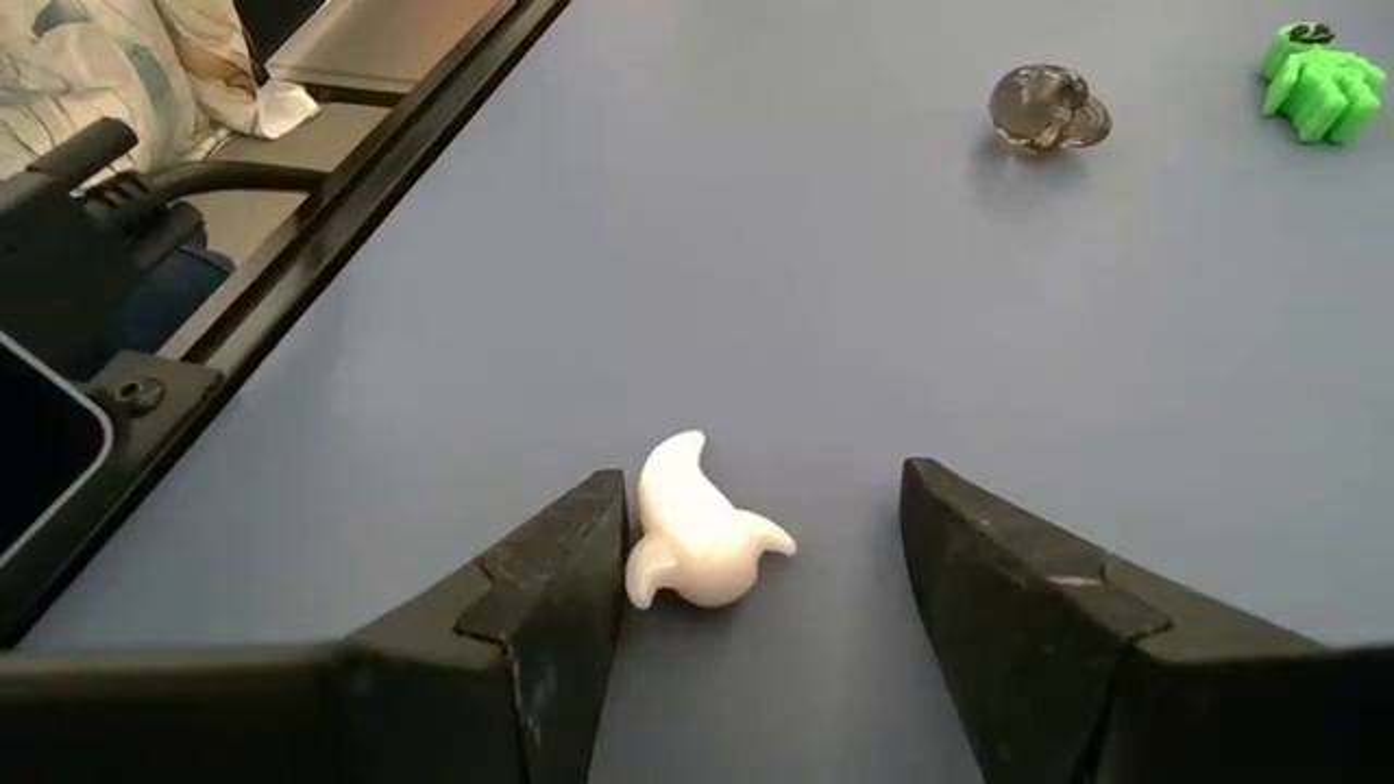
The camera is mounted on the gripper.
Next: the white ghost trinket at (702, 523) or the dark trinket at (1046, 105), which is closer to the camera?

The white ghost trinket.

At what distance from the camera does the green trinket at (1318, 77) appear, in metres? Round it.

Around 0.16 metres.

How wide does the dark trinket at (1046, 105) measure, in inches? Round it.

Around 1 inch.

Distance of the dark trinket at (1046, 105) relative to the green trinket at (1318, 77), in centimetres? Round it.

Around 6 centimetres.

